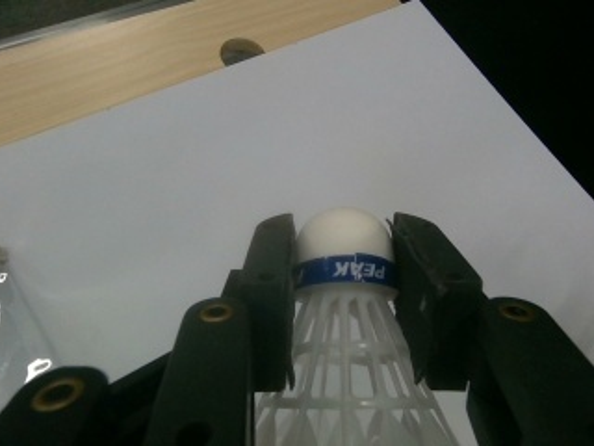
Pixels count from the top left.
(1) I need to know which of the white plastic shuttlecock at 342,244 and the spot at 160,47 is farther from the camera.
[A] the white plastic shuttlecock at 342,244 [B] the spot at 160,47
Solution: B
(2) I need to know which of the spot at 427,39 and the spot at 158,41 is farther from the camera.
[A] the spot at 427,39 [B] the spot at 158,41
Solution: A
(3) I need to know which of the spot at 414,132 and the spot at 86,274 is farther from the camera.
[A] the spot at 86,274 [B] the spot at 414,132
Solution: B
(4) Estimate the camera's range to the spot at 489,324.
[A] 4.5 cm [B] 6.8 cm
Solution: B
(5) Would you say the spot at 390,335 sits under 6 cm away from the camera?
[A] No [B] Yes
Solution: A
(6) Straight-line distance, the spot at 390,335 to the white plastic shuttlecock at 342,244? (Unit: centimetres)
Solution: 2.3 cm
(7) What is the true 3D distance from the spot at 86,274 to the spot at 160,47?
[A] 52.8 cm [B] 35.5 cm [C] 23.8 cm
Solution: C
